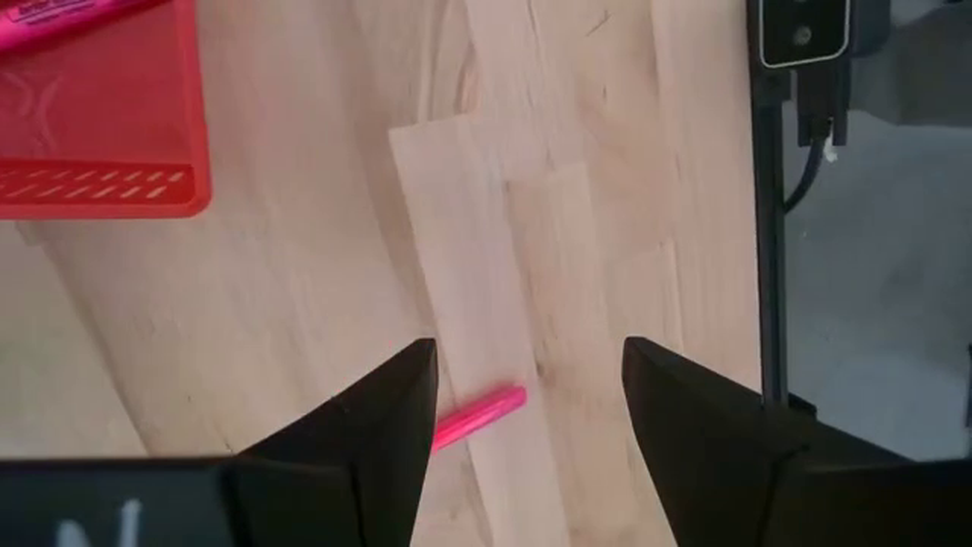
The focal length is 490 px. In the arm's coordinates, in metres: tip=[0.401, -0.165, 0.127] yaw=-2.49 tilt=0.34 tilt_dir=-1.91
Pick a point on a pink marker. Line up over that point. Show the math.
Pink marker: at (508, 397)
Where the gripper would land: (435, 274)
Error right in the image ≈ 0.037 m
Error up in the image ≈ -0.069 m
Image right, in the arm's axes = (cos(yaw), sin(yaw)) = (cos(-2.49), sin(-2.49)) = (-0.795, -0.606)
Image up, in the arm's axes = (-sin(yaw), cos(yaw)) = (0.606, -0.795)
Move = error right × image right + error up × image up = 0.037 × (-0.795, -0.606) + (-0.069) × (0.606, -0.795) = (-0.071, 0.032) m
New position = tip + move = (0.401, -0.165) + (-0.071, 0.032) = (0.330, -0.133) m
Distance to move = √((-0.071)² + 0.032²) = 0.078 m
Lined up before the move (within 0.02 m)? 0.078 ≥ 0.02, so no
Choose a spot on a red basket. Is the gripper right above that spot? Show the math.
Red basket: at (102, 120)
Where the gripper would land: (435, 274)
Error right in the image ≈ -0.125 m
Error up in the image ≈ 0.065 m
Image right, in the arm's axes = (cos(yaw), sin(yaw)) = (cos(-2.49), sin(-2.49)) = (-0.795, -0.606)
Image up, in the arm's axes = (-sin(yaw), cos(yaw)) = (0.606, -0.795)
Move = error right × image right + error up × image up = -0.125 × (-0.795, -0.606) + 0.065 × (0.606, -0.795) = (0.139, 0.024) m
New position = tip + move = (0.401, -0.165) + (0.139, 0.024) = (0.540, -0.141) m
Distance to move = √(0.139² + 0.024²) = 0.141 m
Lined up (within 0.02 m)? 0.141 ≥ 0.02, so no
